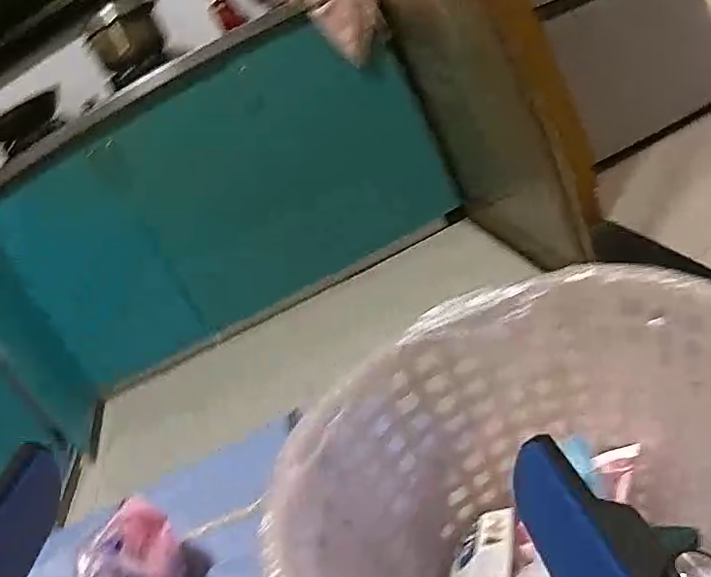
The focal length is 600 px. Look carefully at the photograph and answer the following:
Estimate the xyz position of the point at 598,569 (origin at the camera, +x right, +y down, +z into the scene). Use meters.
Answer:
(0.042, 0.046, 0.086)

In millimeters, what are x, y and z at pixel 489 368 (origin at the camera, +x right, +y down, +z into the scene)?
(91, 54, 398)

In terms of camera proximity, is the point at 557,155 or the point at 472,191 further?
the point at 472,191

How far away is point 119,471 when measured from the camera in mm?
1379

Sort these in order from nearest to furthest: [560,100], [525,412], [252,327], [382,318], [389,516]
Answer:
[389,516] < [525,412] < [560,100] < [382,318] < [252,327]

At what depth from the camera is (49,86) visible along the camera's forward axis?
1.80 m

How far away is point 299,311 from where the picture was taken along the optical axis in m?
1.76

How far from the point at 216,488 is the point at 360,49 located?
4.492ft

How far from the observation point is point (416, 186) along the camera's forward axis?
5.679 feet

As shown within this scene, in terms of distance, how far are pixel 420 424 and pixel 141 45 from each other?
1620 mm

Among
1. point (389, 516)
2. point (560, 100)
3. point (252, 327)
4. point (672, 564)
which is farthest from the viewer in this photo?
point (252, 327)

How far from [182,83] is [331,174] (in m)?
0.49

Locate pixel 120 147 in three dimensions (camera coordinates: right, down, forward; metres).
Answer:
(-0.639, -0.391, 1.521)

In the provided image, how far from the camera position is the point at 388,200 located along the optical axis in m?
1.73

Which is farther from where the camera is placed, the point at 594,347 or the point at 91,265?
the point at 91,265

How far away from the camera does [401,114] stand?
5.399 ft

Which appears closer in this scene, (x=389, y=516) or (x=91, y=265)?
(x=389, y=516)

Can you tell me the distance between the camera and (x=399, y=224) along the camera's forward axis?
1763 mm

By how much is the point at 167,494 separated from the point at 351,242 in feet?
4.46

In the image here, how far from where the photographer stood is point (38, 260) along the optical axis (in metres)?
1.57

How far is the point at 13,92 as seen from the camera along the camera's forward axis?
1.79 metres

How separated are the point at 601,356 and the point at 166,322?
5.042ft

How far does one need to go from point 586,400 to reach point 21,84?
208.1cm
